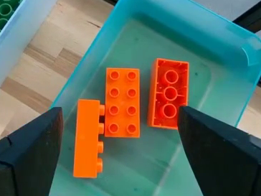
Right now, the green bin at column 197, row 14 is 0.137 m from the gripper tips.
